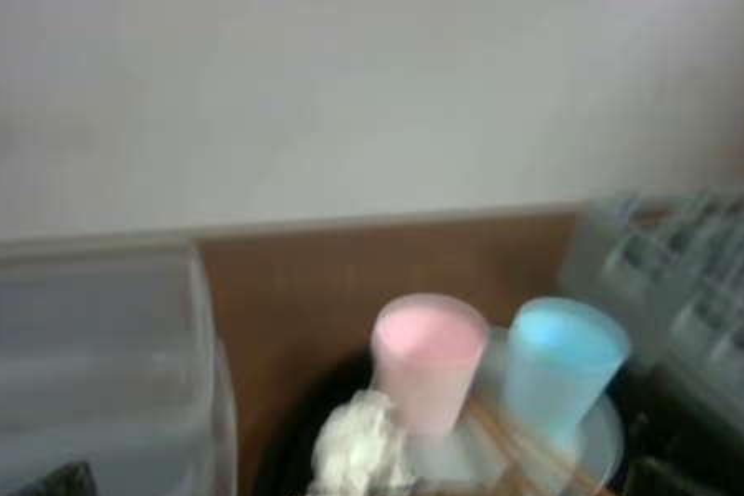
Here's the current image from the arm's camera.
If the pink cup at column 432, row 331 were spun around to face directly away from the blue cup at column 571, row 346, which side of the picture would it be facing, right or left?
left
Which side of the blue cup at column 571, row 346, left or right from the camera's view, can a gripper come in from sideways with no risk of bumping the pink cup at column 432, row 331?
right
